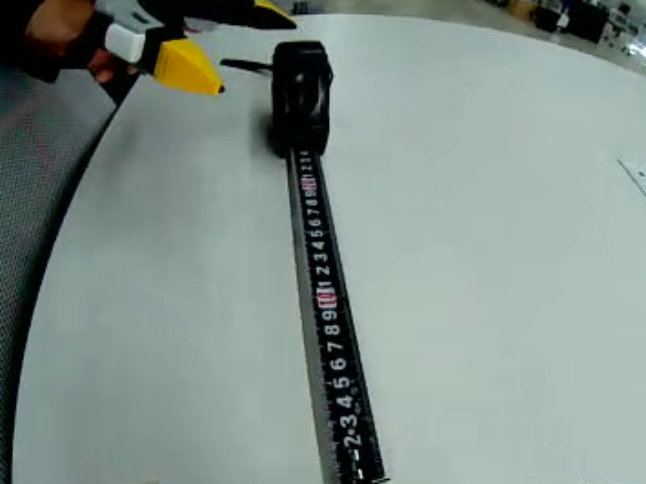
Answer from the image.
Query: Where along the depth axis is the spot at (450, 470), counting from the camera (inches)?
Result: I'd estimate 6.3 inches.
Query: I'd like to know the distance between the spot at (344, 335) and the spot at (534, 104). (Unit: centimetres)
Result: roughly 41.0 centimetres
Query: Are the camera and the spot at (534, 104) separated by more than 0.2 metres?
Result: Yes
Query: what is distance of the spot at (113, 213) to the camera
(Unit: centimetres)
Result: Looks like 28.1 centimetres.
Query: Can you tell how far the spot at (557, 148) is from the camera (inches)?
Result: It's 14.0 inches away.
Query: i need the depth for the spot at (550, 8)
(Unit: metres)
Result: Around 3.258 metres.
